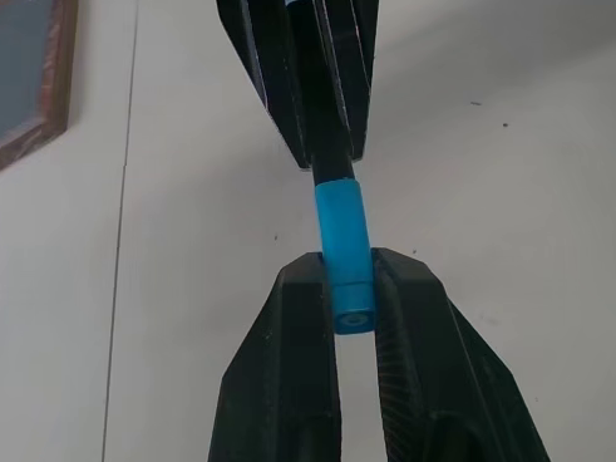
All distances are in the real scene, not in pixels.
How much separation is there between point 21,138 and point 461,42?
0.314 meters

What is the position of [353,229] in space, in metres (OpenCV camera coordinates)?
(0.009, 0.000, 0.099)

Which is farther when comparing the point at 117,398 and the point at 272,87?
the point at 117,398

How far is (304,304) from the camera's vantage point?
78 millimetres

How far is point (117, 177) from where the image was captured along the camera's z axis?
12.37 inches

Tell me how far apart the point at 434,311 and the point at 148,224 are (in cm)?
23.4

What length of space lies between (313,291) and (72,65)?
1.371 ft

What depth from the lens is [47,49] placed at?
42.2cm

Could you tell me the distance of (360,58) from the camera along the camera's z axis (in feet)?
0.365

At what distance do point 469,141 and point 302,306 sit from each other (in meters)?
0.166

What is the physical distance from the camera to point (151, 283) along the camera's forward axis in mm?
259

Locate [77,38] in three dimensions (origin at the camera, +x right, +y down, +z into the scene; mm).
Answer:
(-207, -174, 439)

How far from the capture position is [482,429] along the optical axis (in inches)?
2.37

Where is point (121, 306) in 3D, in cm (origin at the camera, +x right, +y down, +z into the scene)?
(-9.8, 4.0, 26.0)

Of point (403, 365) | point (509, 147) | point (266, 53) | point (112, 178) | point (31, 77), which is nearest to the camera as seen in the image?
point (403, 365)

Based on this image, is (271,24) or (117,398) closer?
(271,24)

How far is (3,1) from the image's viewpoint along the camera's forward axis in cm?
53.4

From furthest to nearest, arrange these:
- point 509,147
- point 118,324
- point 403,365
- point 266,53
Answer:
1. point 118,324
2. point 509,147
3. point 266,53
4. point 403,365

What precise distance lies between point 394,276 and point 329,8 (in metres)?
0.064

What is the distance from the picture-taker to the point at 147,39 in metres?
0.383

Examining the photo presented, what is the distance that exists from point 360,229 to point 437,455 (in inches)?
1.86

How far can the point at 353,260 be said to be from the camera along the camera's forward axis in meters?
0.096
